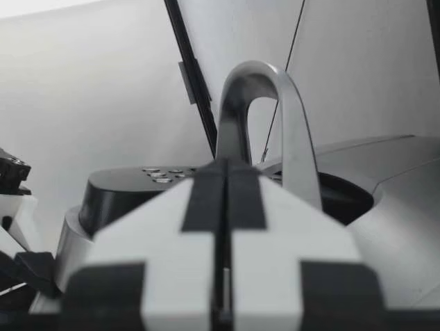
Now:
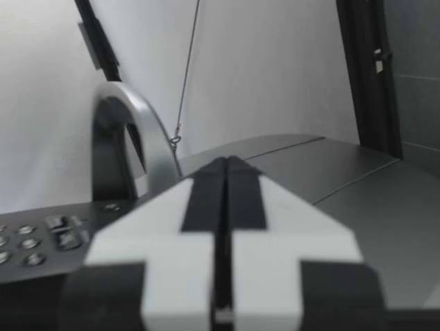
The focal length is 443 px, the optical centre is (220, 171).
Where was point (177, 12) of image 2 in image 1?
[273, 44]
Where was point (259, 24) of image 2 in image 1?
[350, 46]
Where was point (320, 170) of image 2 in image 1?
[409, 154]
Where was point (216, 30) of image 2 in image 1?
[309, 56]
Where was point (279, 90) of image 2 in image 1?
[367, 104]
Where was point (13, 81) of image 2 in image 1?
[119, 112]
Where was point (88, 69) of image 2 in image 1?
[184, 103]
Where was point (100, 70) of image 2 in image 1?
[195, 104]
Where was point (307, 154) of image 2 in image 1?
[397, 145]
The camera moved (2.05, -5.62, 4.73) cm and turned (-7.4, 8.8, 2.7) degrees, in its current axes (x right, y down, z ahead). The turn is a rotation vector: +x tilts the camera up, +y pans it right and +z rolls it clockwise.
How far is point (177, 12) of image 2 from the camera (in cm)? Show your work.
Match in image 1: (273, 44)
Lens distortion: small
Without the rotation = (273, 44) rotated by (7.4, -8.8, -2.7) degrees = (198, -21)
Disparity in y = -21 − 12 = -33 px
Pixels from centre = -21 − 171 = -192 px
Depth = (focal length × move down − pixels from centre × move ahead) / disparity = (443 × (-5.62) − (-192) × 4.73) / (-33) = (-2489.66 − (-908.16)) / (-33) = -1581.5 / (-33) = 47.9 cm
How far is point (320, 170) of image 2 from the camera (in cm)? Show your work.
Match in image 1: (409, 154)
Lens distortion: small
Without the rotation = (409, 154) rotated by (7.4, -8.8, -2.7) degrees = (333, 91)
Disparity in y = 91 − 170 = -79 px
Pixels from centre = 91 − 171 = -80 px
Depth = (focal length × move down − pixels from centre × move ahead) / disparity = (443 × (-5.62) − (-80) × 4.73) / (-79) = (-2489.66 − (-378.4)) / (-79) = -2111.26 / (-79) = 26.7 cm
